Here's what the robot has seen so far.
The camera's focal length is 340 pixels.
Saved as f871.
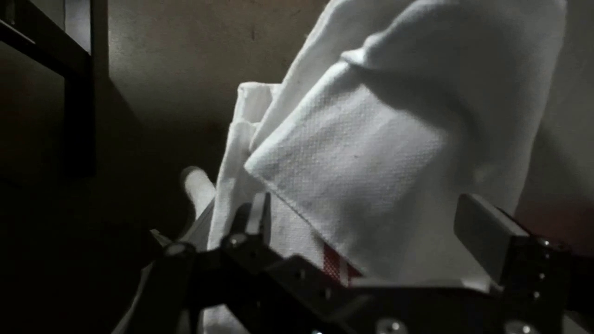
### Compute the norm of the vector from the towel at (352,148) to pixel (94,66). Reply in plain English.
Going straight from the towel at (352,148) to pixel (94,66) covers 106.7 centimetres.

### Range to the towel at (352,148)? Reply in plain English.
From the look of it, the towel at (352,148) is 15.2 centimetres from the camera.

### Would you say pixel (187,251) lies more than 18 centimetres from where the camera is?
No.

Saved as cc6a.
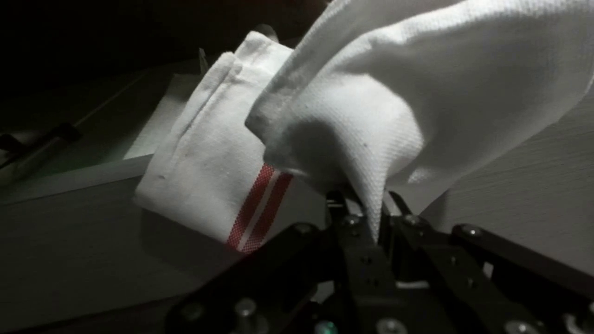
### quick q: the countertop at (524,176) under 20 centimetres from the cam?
No.

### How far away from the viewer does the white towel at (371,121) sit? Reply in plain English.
Measured from the camera, the white towel at (371,121) is 13.7 centimetres away.

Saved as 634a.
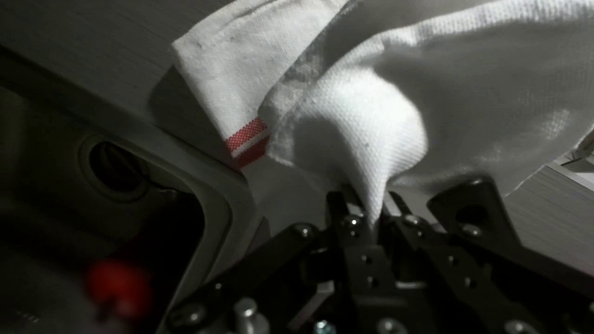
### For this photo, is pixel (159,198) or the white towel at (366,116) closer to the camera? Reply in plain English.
Of pixel (159,198) and the white towel at (366,116), the lower depth value goes to the white towel at (366,116).

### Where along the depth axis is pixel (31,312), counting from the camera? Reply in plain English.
The z-distance from the camera to pixel (31,312) is 48.1 centimetres.

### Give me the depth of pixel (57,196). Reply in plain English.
The range from the camera to pixel (57,196) is 55.5 centimetres.

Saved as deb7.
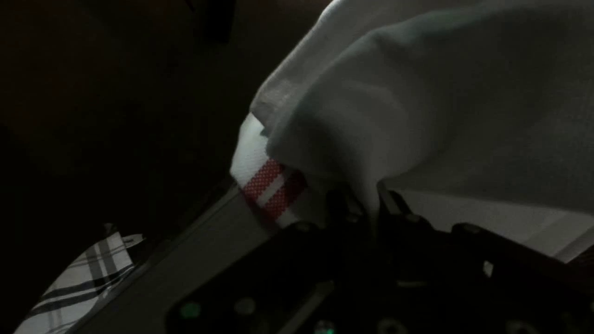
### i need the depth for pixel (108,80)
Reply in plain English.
From the lens, pixel (108,80) is about 94.3 centimetres away.

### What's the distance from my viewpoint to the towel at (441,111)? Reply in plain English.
The camera is separated from the towel at (441,111) by 14.6 centimetres.

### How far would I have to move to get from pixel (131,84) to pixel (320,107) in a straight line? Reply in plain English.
The segment joining pixel (131,84) and pixel (320,107) has a length of 98.4 centimetres.

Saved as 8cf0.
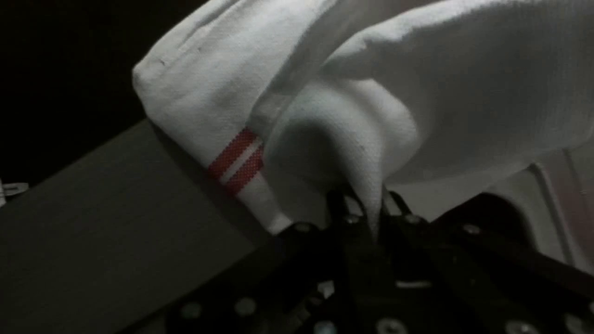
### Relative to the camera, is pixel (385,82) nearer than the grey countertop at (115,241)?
Yes.

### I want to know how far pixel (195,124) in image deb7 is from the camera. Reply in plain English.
Pixel (195,124) in image deb7 appears at a camera distance of 103.0 centimetres.

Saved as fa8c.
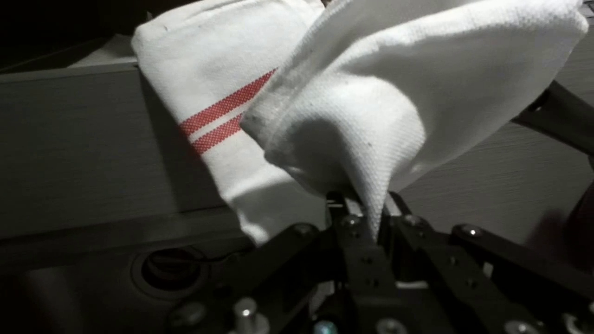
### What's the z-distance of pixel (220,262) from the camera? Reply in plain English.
The depth of pixel (220,262) is 52.5 centimetres.

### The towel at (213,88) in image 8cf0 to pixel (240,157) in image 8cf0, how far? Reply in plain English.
From the towel at (213,88) in image 8cf0 to pixel (240,157) in image 8cf0 it is 3.8 centimetres.

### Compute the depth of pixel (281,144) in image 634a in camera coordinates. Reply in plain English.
The depth of pixel (281,144) in image 634a is 15.7 centimetres.

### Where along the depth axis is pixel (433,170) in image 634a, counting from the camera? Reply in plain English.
Relative to the camera, pixel (433,170) in image 634a sits at a depth of 16.3 centimetres.

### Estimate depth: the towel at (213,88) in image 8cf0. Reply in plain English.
The z-distance from the camera to the towel at (213,88) in image 8cf0 is 17.8 centimetres.

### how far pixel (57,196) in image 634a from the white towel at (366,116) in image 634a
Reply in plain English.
distance from pixel (57,196) in image 634a to the white towel at (366,116) in image 634a is roughly 59.5 centimetres

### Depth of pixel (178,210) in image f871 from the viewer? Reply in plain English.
Pixel (178,210) in image f871 has a depth from the camera of 102.5 centimetres.

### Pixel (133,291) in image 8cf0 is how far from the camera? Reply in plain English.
The camera sees pixel (133,291) in image 8cf0 at a depth of 23.0 centimetres.

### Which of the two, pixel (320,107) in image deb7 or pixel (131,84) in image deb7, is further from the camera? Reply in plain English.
Of pixel (320,107) in image deb7 and pixel (131,84) in image deb7, the more remote from the camera is pixel (131,84) in image deb7.

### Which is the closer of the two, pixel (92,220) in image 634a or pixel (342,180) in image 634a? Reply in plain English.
Of pixel (92,220) in image 634a and pixel (342,180) in image 634a, the camera is closer to pixel (342,180) in image 634a.

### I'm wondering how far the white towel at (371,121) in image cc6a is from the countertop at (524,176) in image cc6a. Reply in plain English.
The distance of the countertop at (524,176) in image cc6a from the white towel at (371,121) in image cc6a is about 19.8 centimetres.

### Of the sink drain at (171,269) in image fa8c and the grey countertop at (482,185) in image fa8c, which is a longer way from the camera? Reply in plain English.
Of the two, the sink drain at (171,269) in image fa8c and the grey countertop at (482,185) in image fa8c, the farther is the sink drain.

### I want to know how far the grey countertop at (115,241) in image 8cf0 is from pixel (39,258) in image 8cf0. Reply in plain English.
The grey countertop at (115,241) in image 8cf0 and pixel (39,258) in image 8cf0 are 4.8 centimetres apart.

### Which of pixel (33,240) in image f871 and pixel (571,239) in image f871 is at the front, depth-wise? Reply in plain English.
Of pixel (33,240) in image f871 and pixel (571,239) in image f871, the shallower in depth is pixel (571,239) in image f871.

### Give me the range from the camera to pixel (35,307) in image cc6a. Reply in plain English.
From the lens, pixel (35,307) in image cc6a is about 26.8 centimetres away.

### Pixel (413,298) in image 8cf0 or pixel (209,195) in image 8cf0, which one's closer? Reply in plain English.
Comparing pixel (209,195) in image 8cf0 with pixel (413,298) in image 8cf0, the nearer to the camera is pixel (413,298) in image 8cf0.

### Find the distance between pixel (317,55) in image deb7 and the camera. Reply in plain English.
The camera is separated from pixel (317,55) in image deb7 by 14.9 centimetres.

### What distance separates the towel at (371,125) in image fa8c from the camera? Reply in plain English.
The camera sees the towel at (371,125) in image fa8c at a depth of 13.4 centimetres.

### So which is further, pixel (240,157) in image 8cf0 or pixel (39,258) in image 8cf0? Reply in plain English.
As for pixel (240,157) in image 8cf0 and pixel (39,258) in image 8cf0, the farther away is pixel (39,258) in image 8cf0.

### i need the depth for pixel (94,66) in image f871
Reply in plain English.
The distance between the camera and pixel (94,66) in image f871 comes out to 98.2 centimetres.

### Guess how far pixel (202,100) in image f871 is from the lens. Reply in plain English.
The distance between the lens and pixel (202,100) in image f871 is 105.1 centimetres.

